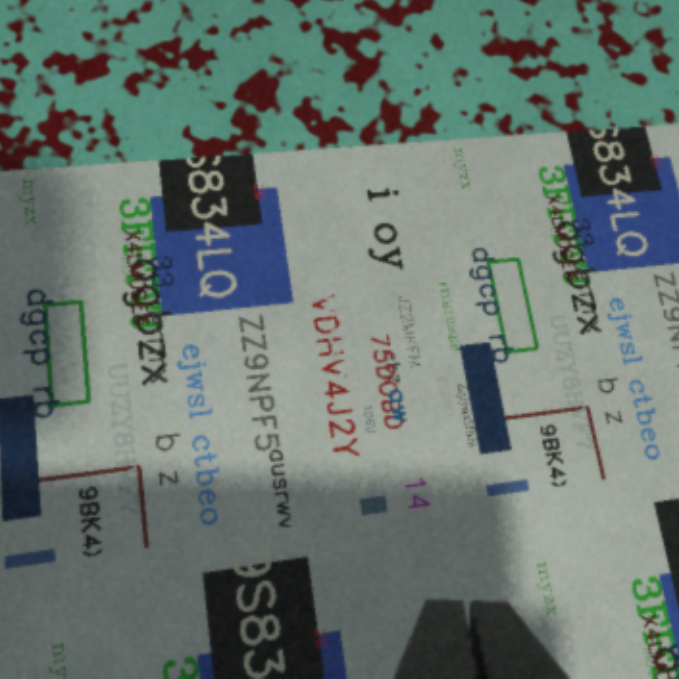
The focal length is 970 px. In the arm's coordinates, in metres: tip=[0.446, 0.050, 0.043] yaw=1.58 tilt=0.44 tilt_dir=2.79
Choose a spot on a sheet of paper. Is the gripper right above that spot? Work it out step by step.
Sheet of paper: at (372, 416)
Spot straight below the gripper: (384, 638)
Error right in the image ≈ -0.005 m
Error up in the image ≈ 0.053 m
Image right, in the arm's axes = (cos(yaw), sin(yaw)) = (cos(1.58), sin(1.58)) = (-0.009, 1.000)
Image up, in the arm's axes = (-sin(yaw), cos(yaw)) = (-1.000, -0.009)
Move = error right * image right + error up * image up = -0.005 * (-0.009, 1.000) + 0.053 * (-1.000, -0.009) = (-0.053, -0.005) m
Target = tip + move = (0.446, 0.050) + (-0.053, -0.005) = (0.393, 0.045) m
Distance to move = sqrt((-0.053)^2 + (-0.005)^2) = 0.053 m
Lined up (within 0.02 m)? 0.053 >= 0.02, so no
